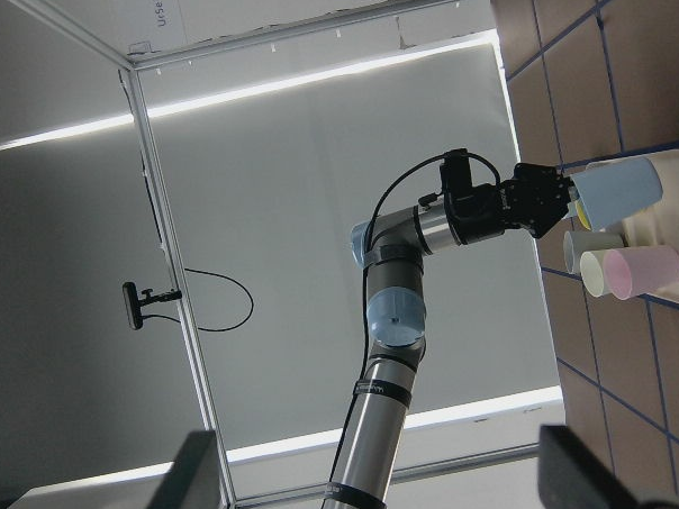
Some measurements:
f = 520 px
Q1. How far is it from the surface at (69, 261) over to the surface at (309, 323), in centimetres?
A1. 122.2 centimetres

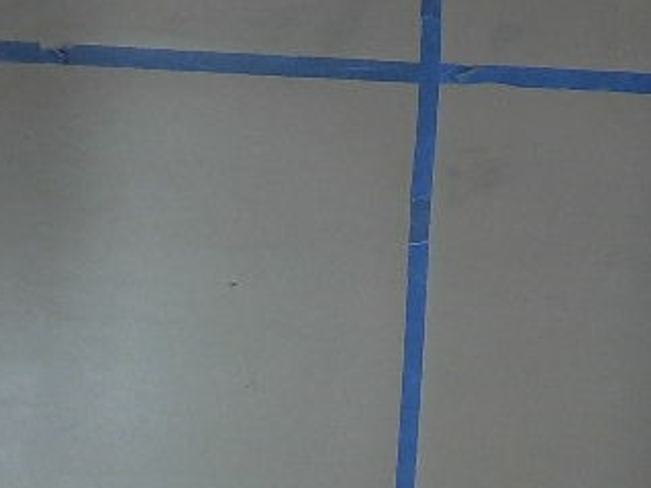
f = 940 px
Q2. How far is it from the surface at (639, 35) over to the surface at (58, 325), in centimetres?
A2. 32.7 centimetres

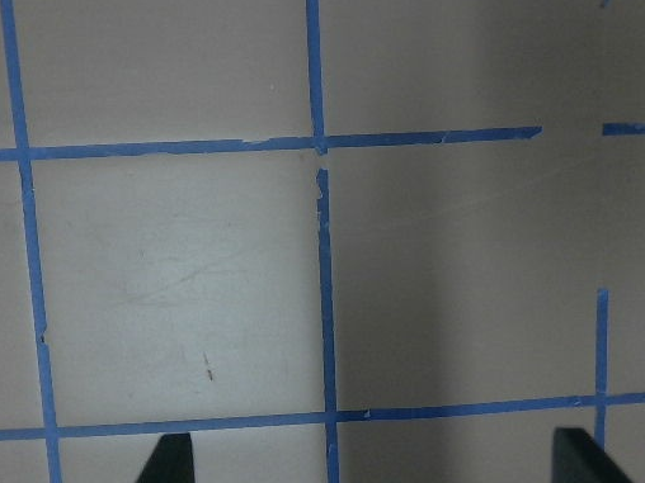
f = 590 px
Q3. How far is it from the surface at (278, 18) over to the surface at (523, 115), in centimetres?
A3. 21.7 centimetres

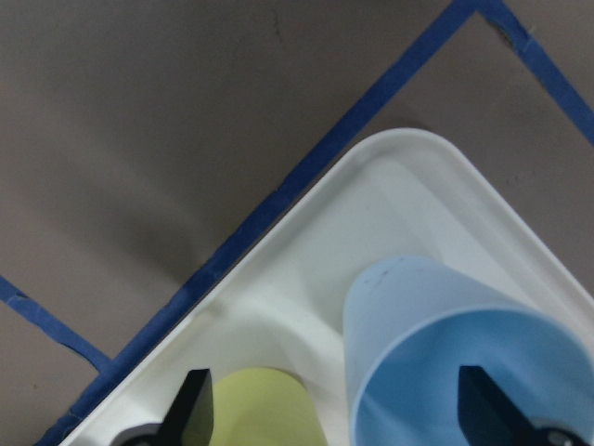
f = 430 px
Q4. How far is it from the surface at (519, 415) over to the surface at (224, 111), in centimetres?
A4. 15.3 centimetres

